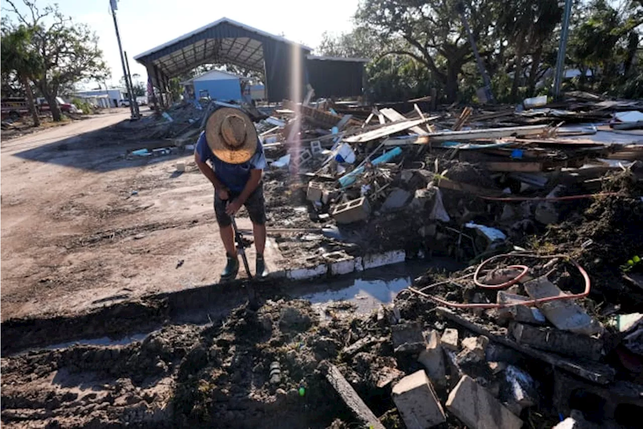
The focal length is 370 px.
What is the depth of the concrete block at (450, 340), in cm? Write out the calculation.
Edges: (451, 328), (451, 350)
True span: about 18.0 cm
Span in the image = 350 - 328 = 22 px
Depth = focal length * true span / span in the image = 370 * 18.0 / 22 = 302.7 cm
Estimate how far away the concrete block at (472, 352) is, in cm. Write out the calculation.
Edges: (456, 355), (485, 355)
True span: about 22.3 cm
Span in the image = 485 - 456 = 29 px
Depth = focal length * true span / span in the image = 370 * 22.3 / 29 = 284.5 cm
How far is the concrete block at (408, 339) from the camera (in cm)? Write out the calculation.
Edges: (391, 337), (424, 337)
True span: about 28.2 cm
Span in the image = 424 - 391 = 33 px
Depth = focal length * true span / span in the image = 370 * 28.2 / 33 = 316.2 cm
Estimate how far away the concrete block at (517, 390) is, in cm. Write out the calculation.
Edges: (517, 367), (517, 415)
True span: about 33.1 cm
Span in the image = 415 - 367 = 48 px
Depth = focal length * true span / span in the image = 370 * 33.1 / 48 = 255.1 cm
